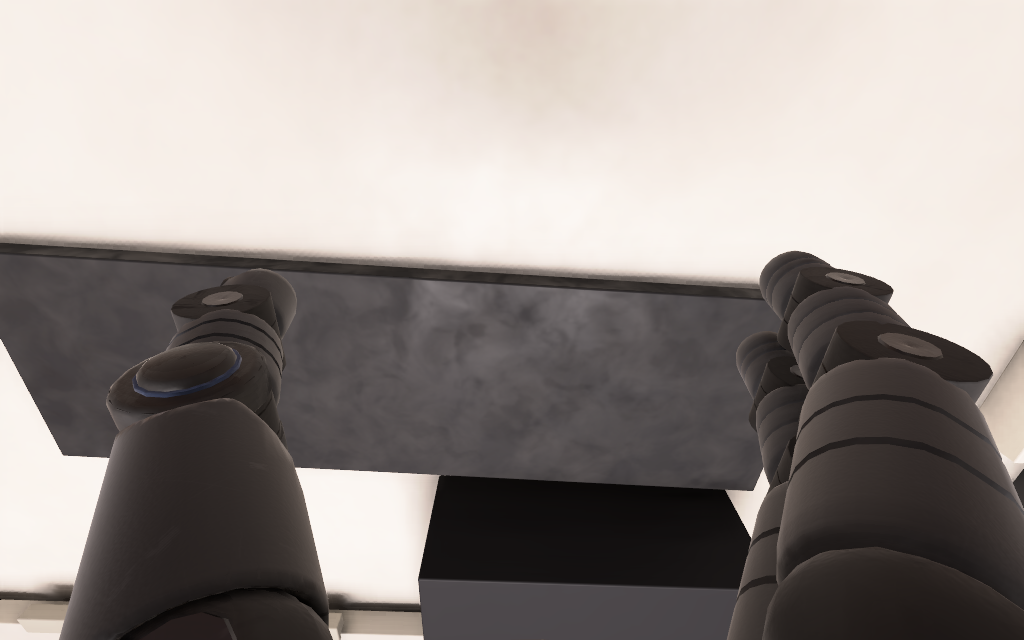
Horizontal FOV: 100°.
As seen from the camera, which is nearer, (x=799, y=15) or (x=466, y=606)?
(x=799, y=15)

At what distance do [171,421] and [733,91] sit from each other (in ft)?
1.224

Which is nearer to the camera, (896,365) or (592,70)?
(896,365)

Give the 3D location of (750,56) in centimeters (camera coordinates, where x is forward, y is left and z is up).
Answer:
(30.5, -16.8, 18.5)

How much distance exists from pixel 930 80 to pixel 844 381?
0.383 m

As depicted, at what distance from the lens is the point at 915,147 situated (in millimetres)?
330

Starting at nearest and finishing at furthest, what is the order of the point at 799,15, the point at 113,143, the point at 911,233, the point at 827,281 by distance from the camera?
the point at 827,281
the point at 799,15
the point at 113,143
the point at 911,233

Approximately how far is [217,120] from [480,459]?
36.7 cm

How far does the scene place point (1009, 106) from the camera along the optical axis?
317 millimetres

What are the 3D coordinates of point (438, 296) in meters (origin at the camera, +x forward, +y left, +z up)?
(0.362, 0.061, 0.020)

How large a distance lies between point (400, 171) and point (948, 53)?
15.76 inches

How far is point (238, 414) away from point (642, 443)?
1.343ft

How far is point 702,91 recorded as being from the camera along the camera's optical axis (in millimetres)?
315

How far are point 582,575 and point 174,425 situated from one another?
1.305ft

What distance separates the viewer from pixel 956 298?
386 mm

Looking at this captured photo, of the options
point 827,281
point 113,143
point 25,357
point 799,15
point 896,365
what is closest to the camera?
point 896,365

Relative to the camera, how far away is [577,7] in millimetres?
293

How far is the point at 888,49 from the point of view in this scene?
0.302 metres

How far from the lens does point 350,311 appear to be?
14.51 inches

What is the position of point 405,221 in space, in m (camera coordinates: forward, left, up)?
(0.359, 0.088, 0.082)

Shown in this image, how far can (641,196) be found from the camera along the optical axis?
348 millimetres

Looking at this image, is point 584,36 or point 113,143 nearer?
point 584,36

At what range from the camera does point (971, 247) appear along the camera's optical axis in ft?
1.197
